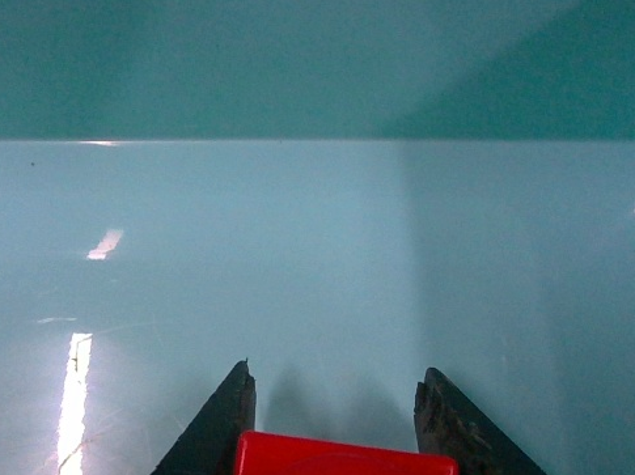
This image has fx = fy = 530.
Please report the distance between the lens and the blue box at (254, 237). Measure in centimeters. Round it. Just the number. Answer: 13
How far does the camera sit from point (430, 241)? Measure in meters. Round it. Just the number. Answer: 0.13
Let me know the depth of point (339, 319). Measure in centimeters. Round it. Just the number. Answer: 12
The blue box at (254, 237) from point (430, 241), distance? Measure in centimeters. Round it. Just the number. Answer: 4
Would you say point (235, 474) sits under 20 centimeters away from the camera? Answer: yes
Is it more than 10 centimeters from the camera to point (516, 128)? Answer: yes
